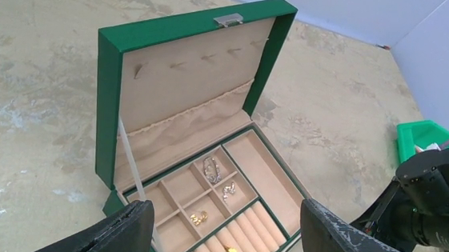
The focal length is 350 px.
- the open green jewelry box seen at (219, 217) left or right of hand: left
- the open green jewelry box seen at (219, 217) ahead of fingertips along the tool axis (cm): 13.8
